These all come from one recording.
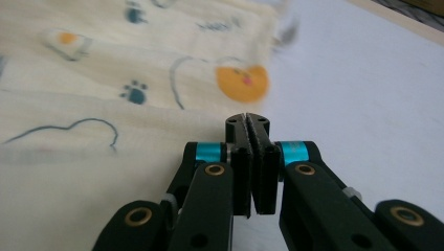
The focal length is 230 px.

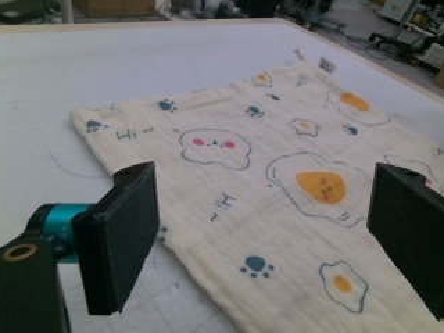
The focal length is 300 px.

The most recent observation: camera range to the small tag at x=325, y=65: 418mm
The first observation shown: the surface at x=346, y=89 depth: 174mm
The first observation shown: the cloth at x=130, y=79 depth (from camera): 142mm
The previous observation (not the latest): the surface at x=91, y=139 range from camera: 119mm
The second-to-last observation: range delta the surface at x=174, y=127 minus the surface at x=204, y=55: -33mm
